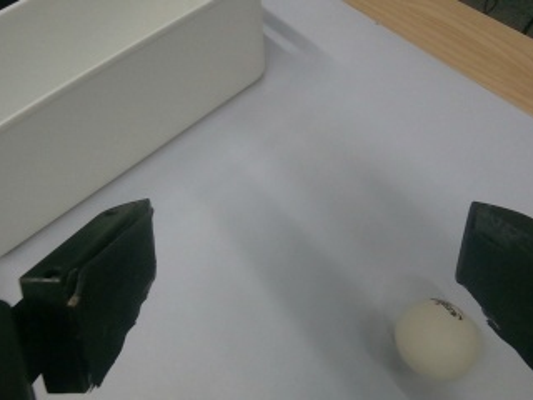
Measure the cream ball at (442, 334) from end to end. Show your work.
Physical size ≈ 3.9 cm
Opposite edges: (410, 367), (464, 312)
Apparent size = √((464 − 410)² + (367 − 312)²) = 77 px
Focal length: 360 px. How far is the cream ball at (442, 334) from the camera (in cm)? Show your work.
Depth = focal length × physical size ÷ apparent size = 360 × 3.9 ÷ 77 = 18.2 cm
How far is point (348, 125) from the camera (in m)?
0.28
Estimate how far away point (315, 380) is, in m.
0.20
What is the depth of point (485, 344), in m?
0.20
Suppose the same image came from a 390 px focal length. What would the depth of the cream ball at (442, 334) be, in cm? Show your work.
Depth = focal length × physical size ÷ apparent size = 390 × 3.9 ÷ 77 = 19.8 cm
